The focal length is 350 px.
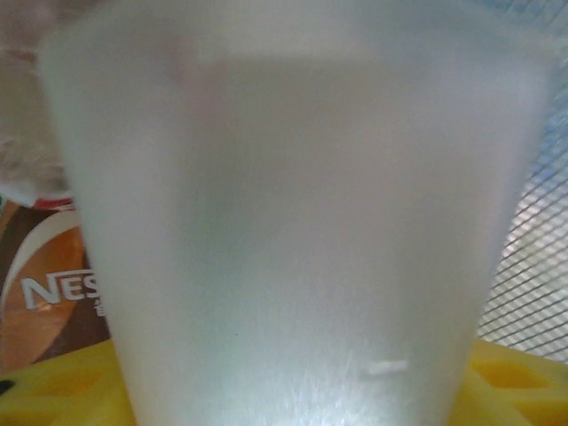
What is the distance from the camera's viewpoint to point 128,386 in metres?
0.07

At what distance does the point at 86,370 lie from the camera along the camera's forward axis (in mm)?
71

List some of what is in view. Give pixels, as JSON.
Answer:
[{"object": "cloudy clear plastic bottle", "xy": [293, 222]}, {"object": "brown-labelled bottle", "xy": [44, 293]}]

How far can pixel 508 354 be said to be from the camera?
7.2 centimetres

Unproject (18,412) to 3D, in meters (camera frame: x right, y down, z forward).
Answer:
(-0.045, 0.034, 0.058)

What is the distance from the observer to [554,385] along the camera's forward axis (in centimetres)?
6.1

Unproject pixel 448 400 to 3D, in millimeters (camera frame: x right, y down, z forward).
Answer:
(32, 37, 68)

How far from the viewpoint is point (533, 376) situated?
6.6 centimetres

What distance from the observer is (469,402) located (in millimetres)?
61

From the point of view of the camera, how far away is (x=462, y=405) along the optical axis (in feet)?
0.20

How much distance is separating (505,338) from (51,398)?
0.69 meters

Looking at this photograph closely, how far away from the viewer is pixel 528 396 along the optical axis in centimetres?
5.9
